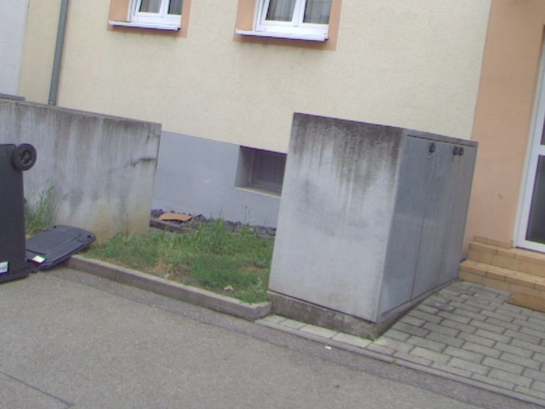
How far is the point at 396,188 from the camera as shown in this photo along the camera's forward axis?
4332mm

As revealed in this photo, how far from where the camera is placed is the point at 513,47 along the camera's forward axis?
6.41 meters

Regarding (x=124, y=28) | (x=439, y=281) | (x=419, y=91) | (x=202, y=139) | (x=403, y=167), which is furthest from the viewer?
(x=124, y=28)

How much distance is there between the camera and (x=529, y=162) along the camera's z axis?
650 centimetres

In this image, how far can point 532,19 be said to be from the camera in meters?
6.28

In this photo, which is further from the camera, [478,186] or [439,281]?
[478,186]

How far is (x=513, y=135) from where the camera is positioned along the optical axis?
6.45 m

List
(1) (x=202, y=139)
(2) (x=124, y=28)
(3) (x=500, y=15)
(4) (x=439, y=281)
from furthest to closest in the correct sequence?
(2) (x=124, y=28), (1) (x=202, y=139), (3) (x=500, y=15), (4) (x=439, y=281)

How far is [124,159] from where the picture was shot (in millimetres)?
6225

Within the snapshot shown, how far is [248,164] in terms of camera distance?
8.19 meters

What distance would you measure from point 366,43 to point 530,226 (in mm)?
2461

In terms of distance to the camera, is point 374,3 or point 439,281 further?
point 374,3

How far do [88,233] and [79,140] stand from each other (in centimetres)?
82

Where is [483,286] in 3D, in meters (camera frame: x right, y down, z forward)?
(1.88, 0.69, 6.08)

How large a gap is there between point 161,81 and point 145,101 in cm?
35

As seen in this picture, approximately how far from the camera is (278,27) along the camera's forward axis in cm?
794

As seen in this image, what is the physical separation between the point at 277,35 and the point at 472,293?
3.81 meters

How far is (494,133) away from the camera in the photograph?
6.54 meters

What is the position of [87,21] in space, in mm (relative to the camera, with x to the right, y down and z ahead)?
(-2613, -2487, 9152)

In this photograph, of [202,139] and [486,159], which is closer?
[486,159]

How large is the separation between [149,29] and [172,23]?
40cm

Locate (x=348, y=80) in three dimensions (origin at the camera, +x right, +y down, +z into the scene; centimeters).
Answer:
(84, -132, 725)

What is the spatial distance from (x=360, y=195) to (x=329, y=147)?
38cm
